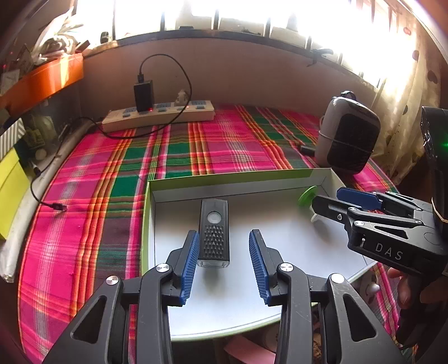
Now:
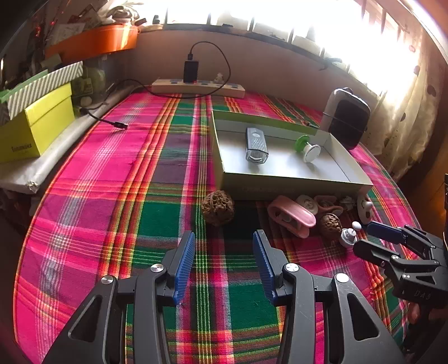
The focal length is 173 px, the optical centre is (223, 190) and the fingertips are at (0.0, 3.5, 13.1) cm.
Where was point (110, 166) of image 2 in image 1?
[55, 275]
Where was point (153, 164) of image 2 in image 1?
[91, 277]
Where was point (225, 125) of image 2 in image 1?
[172, 195]
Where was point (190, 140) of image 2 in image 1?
[129, 230]
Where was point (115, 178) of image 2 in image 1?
[62, 294]
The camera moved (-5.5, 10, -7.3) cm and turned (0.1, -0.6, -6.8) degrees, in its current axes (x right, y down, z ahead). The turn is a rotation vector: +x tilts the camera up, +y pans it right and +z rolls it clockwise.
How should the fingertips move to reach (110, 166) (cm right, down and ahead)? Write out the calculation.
Match in image 1: (55, 275)
Lens distortion: too large to triangulate
Estimated depth ≈ 17.6 cm
Right of the camera ≈ -13.7 cm
Down from the camera ≈ -2.9 cm
Offset = (right, down, depth) - fingertips = (-13.7, -2.9, 17.6) - (0.0, 3.5, 13.1) = (-13.7, -6.4, 4.5) cm
Would the fingertips close on that exact spot? no
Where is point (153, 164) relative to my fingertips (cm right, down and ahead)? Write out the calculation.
Match in image 1: (91, 277)
Lens distortion: too large to triangulate
Estimated depth ≈ 19.0 cm
Right of the camera ≈ -8.3 cm
Down from the camera ≈ -3.0 cm
Offset = (right, down, depth) - fingertips = (-8.3, -3.0, 19.0) - (0.0, 3.5, 13.1) = (-8.3, -6.5, 5.9) cm
Would the fingertips close on that exact spot? no
